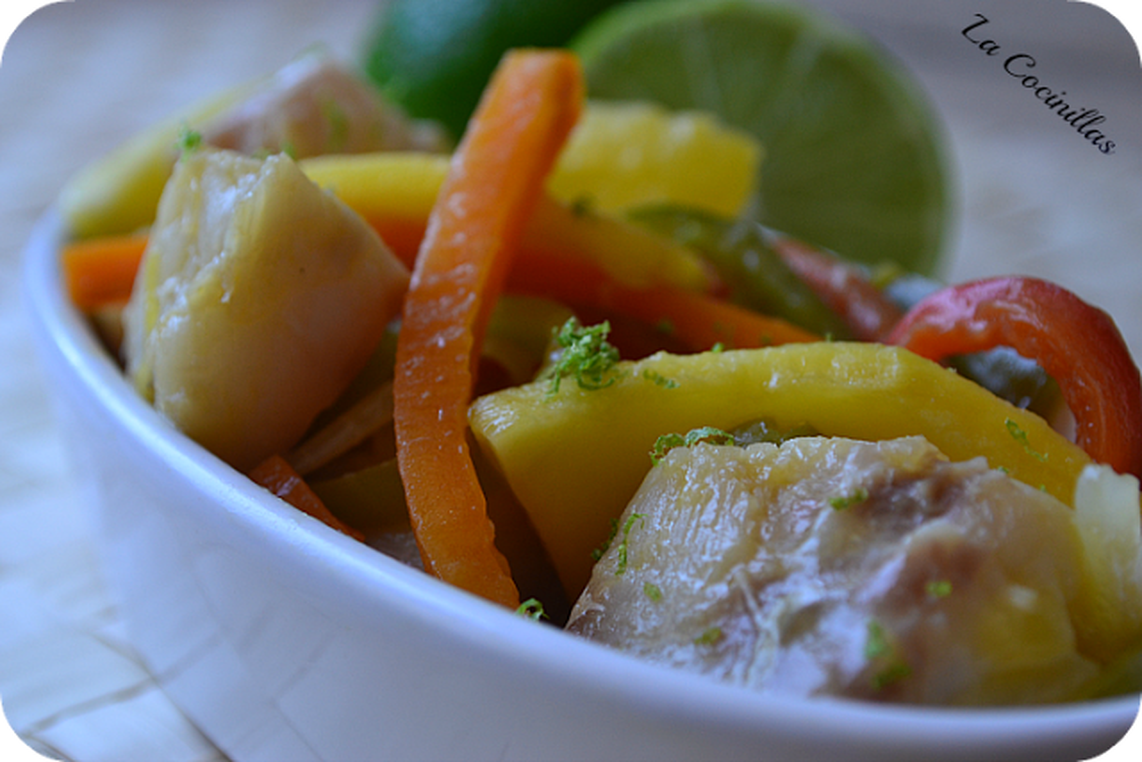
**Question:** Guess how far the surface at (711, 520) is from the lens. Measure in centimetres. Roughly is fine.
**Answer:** Close to 14 cm.

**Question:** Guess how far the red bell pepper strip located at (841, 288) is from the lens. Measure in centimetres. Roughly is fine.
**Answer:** Close to 22 cm.

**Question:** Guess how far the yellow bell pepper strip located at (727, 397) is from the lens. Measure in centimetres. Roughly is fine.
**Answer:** Close to 16 cm.

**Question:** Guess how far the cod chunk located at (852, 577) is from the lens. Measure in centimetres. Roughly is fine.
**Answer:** Close to 14 cm.

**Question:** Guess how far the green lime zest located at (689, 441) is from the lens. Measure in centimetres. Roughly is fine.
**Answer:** Close to 16 cm.

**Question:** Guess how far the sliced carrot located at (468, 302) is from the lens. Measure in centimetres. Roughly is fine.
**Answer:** Close to 17 cm.

